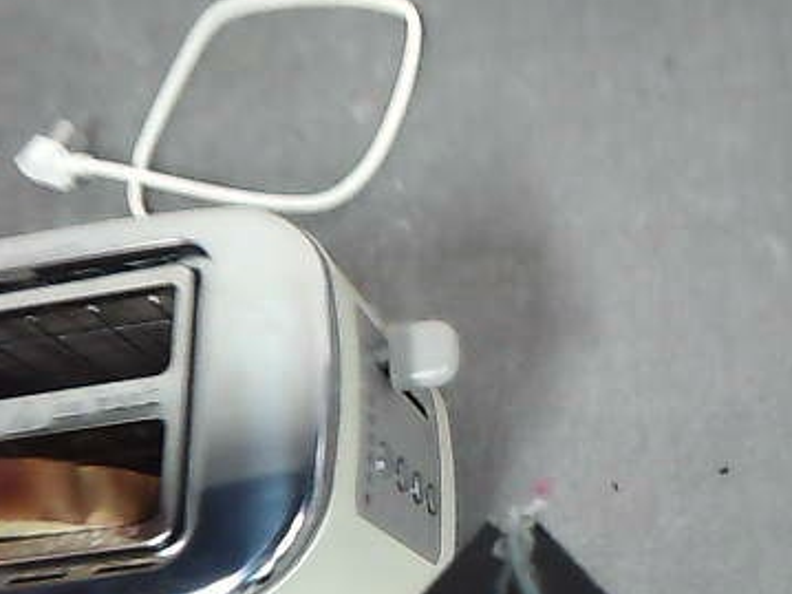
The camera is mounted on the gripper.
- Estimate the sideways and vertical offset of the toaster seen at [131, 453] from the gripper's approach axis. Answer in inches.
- 5.6in to the left / 3.6in down
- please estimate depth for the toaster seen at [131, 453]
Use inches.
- 14.0in
